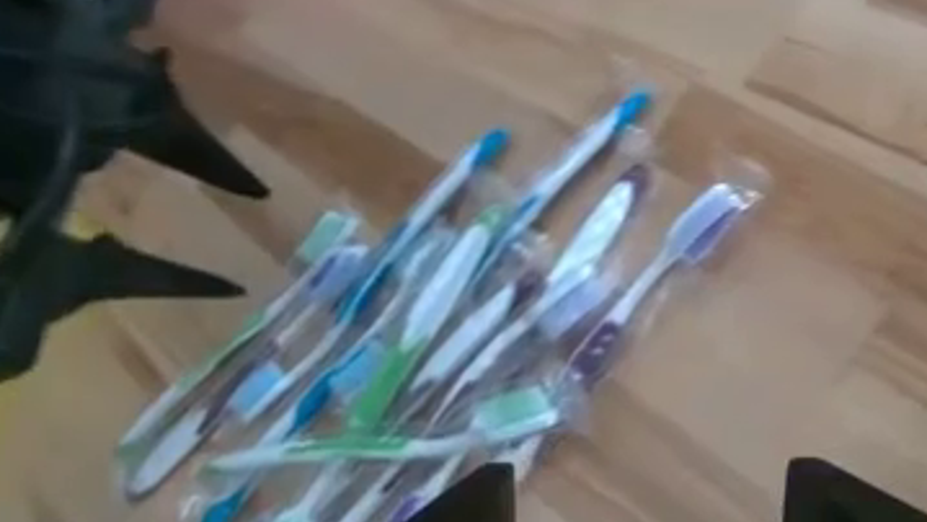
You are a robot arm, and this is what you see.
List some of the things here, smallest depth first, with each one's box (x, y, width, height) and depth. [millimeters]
1. toothbrush: [478, 90, 173, 189], 350 mm
2. toothbrush: [346, 222, 145, 210], 356 mm
3. toothbrush: [214, 408, 346, 65], 357 mm
4. toothbrush: [116, 212, 243, 243], 404 mm
5. toothbrush: [121, 245, 246, 256], 425 mm

